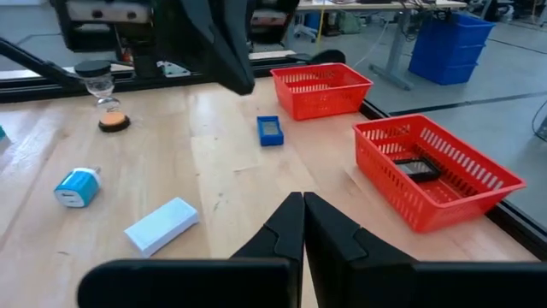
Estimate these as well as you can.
The spot at 73,165 has a depth from the camera of 0.36 meters.
Along the camera's viewing axis, the spot at 372,44 is 3.56 meters out.
Between the spot at 399,186 and the spot at 516,123, the more distant from the lens is the spot at 516,123.
Of the spot at 343,257 and the spot at 501,99, the one with the larger depth is the spot at 501,99.
Measured from the camera, the spot at 432,101 is 2.39 meters away.
